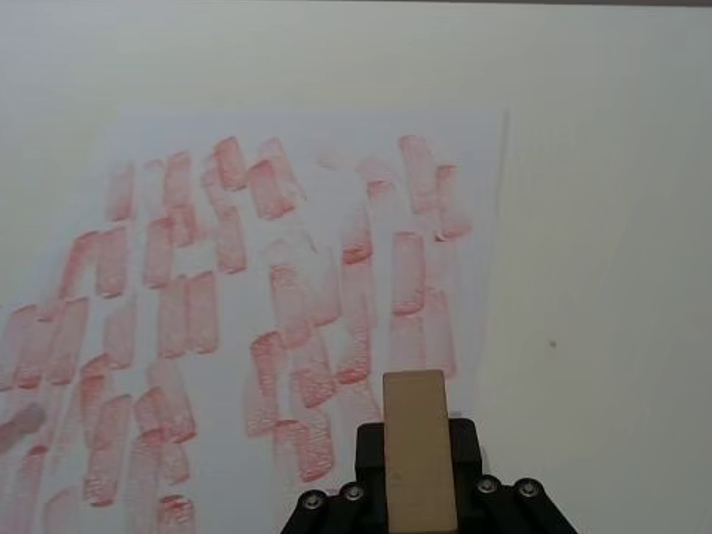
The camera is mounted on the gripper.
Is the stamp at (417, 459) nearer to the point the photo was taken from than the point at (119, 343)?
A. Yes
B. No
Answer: A
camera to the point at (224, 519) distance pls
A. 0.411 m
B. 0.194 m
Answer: B
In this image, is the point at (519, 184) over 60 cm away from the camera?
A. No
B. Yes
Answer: A
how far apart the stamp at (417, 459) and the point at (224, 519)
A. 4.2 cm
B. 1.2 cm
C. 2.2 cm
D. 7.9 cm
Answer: D
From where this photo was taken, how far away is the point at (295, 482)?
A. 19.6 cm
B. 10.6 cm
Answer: A
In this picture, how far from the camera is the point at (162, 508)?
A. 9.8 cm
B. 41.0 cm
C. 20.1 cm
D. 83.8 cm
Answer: C
